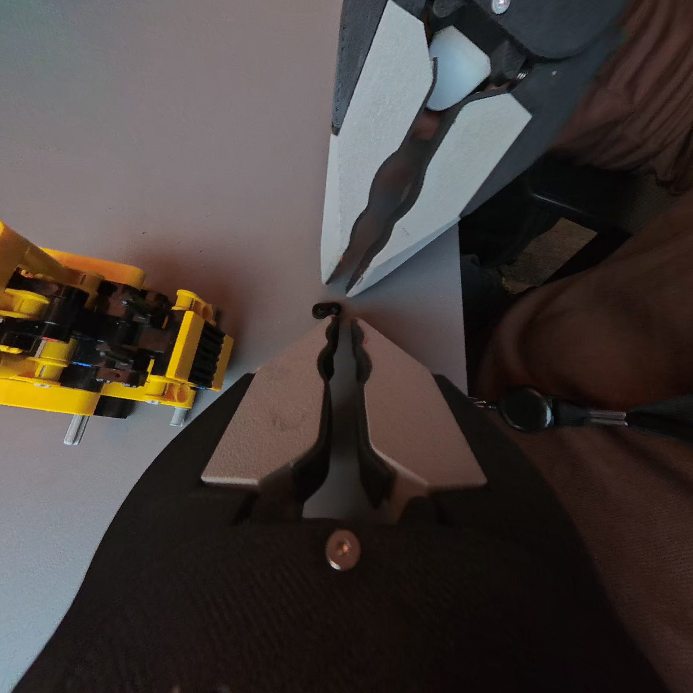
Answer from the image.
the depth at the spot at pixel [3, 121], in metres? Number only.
0.146
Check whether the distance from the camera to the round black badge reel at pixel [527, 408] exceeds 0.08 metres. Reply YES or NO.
YES
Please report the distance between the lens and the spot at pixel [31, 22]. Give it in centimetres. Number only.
16.3
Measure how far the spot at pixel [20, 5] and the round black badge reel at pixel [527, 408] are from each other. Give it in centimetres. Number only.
38.0
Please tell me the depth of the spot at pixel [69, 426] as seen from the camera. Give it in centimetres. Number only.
11.0
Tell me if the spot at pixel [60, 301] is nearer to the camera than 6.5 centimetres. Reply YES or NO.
NO
